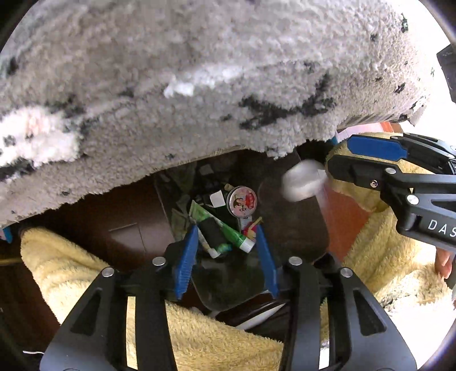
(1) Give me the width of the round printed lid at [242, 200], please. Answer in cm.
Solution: 6.6 centimetres
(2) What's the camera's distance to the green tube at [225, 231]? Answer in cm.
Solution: 35.4 centimetres
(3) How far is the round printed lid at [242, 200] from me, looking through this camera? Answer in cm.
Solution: 36.8 centimetres
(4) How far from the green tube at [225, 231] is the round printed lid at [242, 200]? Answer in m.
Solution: 0.074 metres
